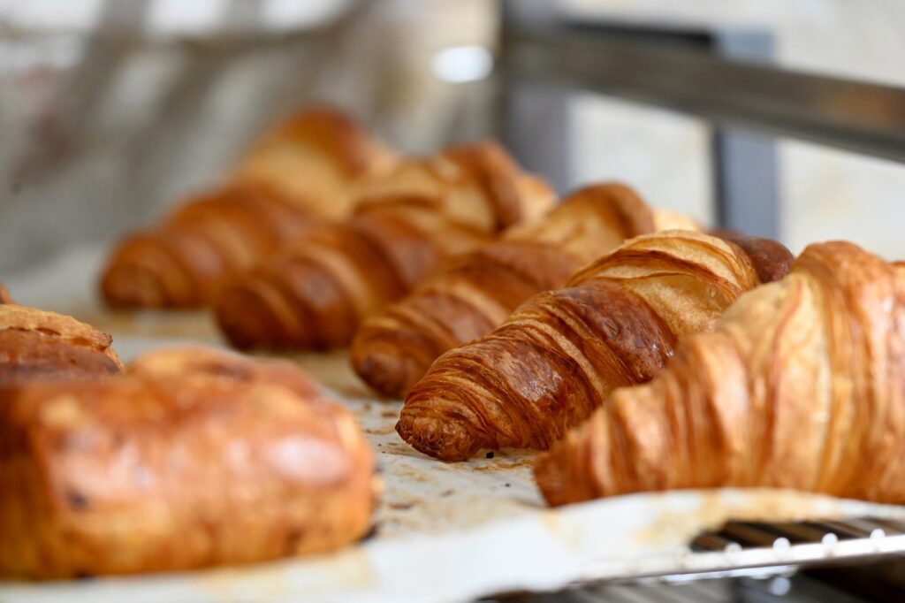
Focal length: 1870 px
Between the spot at pixel (261, 469) and the out-of-focus pastry seen at (379, 249), the nearer to the camera turns out to be the spot at pixel (261, 469).
The spot at pixel (197, 240) lies at roughly 32 in from the camera.
The baked pastry seen at (578, 345) lies at a distance from the out-of-focus pastry seen at (379, 249) of about 8 in.
